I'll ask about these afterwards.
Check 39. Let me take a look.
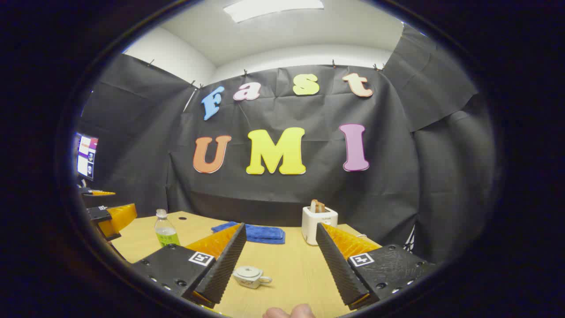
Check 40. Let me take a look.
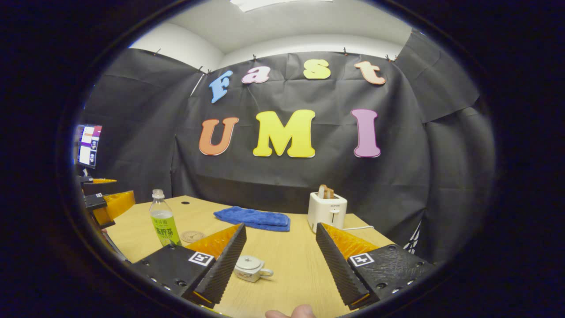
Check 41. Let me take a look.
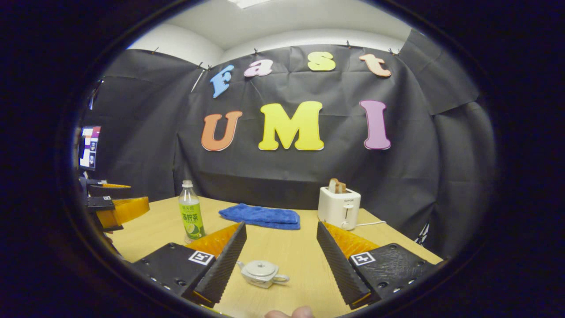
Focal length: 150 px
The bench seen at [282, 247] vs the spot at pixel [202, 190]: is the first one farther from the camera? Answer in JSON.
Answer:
{"answer": false}
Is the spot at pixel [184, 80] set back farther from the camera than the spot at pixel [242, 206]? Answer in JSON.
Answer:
{"answer": true}
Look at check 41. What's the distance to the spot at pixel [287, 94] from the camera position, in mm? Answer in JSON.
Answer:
{"answer_mm": 742}
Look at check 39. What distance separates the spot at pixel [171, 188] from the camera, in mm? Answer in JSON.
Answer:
{"answer_mm": 840}
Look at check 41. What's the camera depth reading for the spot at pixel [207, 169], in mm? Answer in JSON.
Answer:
{"answer_mm": 816}
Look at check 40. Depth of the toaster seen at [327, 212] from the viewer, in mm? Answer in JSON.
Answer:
{"answer_mm": 462}
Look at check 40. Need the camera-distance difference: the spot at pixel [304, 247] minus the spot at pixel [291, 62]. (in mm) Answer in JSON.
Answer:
{"answer_mm": -466}
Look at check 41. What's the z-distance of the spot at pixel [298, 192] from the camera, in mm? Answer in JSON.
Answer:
{"answer_mm": 693}
